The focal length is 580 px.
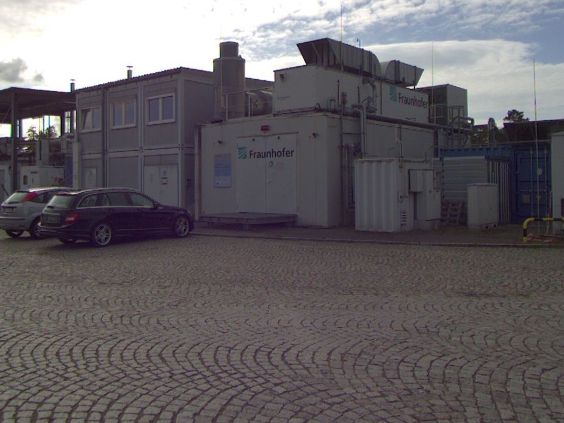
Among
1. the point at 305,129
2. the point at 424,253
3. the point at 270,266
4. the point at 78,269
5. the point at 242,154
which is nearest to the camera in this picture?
the point at 78,269

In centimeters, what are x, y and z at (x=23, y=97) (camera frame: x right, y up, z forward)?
(-1760, 743, 3723)

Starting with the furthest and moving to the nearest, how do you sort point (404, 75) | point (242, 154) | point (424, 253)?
point (404, 75), point (242, 154), point (424, 253)

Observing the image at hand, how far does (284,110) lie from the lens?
19047 mm

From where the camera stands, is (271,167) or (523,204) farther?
(523,204)

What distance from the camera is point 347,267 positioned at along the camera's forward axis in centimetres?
1116

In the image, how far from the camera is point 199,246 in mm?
13669

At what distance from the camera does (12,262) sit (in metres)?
11.0

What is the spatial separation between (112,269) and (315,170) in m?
9.23

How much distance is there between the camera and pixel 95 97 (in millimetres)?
25021

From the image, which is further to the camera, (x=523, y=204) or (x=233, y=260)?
(x=523, y=204)

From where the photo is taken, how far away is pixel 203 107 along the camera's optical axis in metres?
23.1

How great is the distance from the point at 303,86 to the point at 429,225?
5.61 metres

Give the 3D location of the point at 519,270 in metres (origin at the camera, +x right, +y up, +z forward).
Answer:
(4.22, -0.98, 11.15)

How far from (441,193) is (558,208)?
4.31 metres

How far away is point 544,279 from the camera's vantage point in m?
10.2

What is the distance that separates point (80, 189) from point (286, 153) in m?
11.9

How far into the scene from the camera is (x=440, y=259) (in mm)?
12238

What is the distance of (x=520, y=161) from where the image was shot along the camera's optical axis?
20.7 meters

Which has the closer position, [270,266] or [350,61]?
[270,266]

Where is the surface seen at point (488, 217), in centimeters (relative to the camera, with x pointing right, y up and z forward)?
(604, -14, 1816)

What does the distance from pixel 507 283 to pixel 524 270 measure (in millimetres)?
1435

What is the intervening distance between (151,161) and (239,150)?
182 inches
